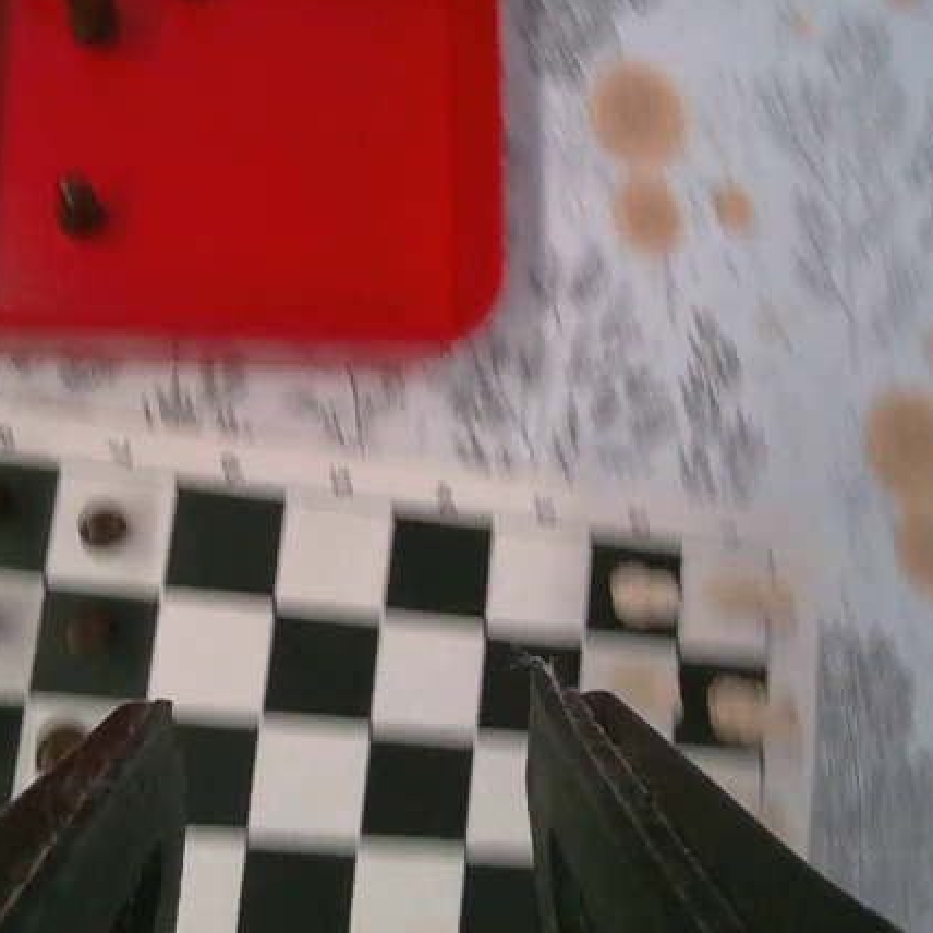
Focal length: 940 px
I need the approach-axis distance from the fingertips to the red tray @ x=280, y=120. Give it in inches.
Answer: 11 in
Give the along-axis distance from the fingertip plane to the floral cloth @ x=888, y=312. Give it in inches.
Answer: 12 in
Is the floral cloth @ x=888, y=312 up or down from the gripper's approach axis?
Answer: down
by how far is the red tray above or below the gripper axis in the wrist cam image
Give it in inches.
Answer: up by 1 in
